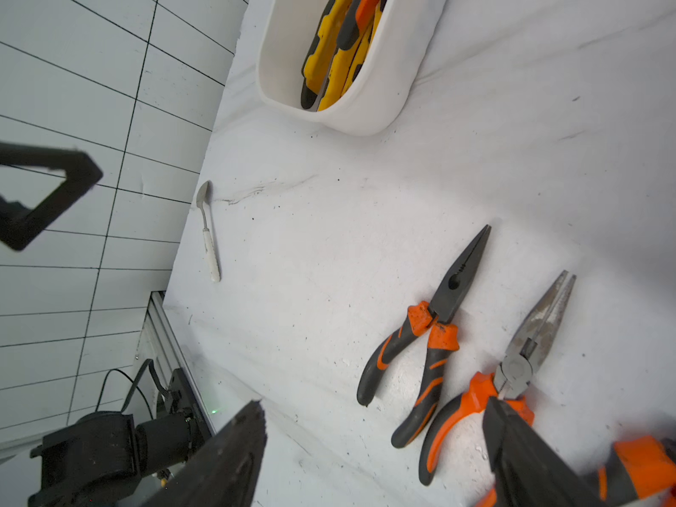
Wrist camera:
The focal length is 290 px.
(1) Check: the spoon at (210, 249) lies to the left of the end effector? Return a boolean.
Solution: True
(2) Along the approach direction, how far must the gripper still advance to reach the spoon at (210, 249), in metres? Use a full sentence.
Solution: To be level with the spoon at (210, 249), the gripper must still advance 0.331 metres.
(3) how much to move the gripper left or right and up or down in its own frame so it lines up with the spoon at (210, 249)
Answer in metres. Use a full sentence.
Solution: In the gripper frame, pointing the fingers straight at the spoon at (210, 249) calls for a shift of 0.256 metres to the left and 0.101 metres down.
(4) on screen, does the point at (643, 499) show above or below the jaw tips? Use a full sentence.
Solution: In the picture, the point at (643, 499) is below the jaw tips.
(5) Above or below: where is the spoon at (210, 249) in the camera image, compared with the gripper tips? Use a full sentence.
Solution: The spoon at (210, 249) appears above the gripper tips in the camera image.
